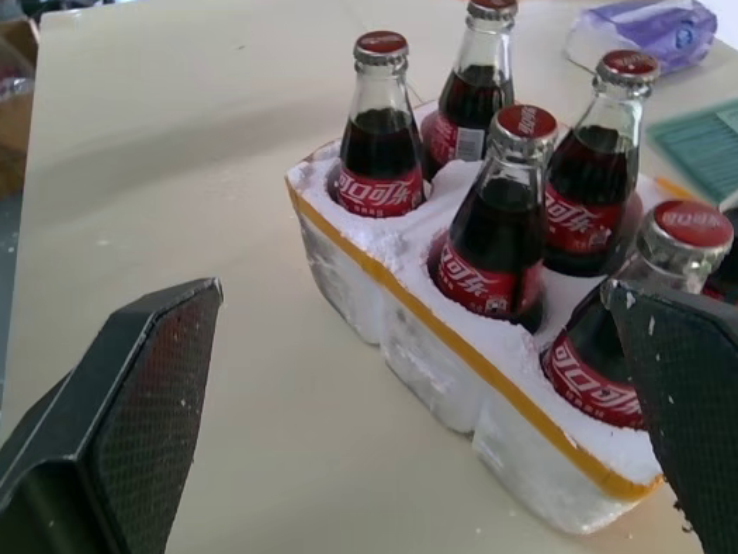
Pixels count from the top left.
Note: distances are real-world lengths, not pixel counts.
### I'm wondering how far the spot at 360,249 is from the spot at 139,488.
Approx. 234 millimetres

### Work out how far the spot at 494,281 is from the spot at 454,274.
Approx. 20 millimetres

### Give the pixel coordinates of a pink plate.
Not in view

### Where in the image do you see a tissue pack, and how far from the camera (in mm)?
637,34, 600 millimetres

